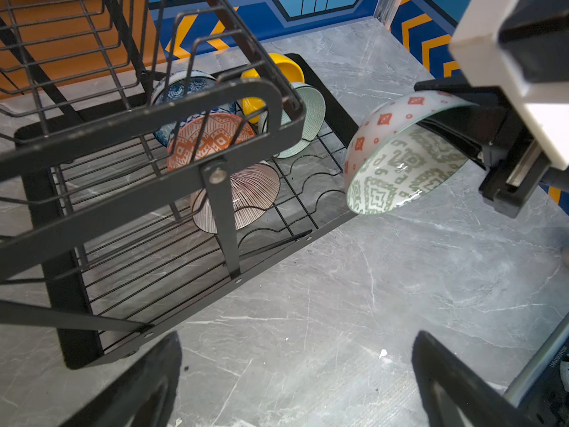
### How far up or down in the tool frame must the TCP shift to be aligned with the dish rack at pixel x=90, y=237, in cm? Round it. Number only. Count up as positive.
4

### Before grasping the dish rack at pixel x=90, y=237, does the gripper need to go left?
Yep

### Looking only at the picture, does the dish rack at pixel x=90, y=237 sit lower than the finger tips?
Nope

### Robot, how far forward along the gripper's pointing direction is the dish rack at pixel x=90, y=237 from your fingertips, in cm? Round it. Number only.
2

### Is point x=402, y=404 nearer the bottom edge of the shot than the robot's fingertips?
Yep

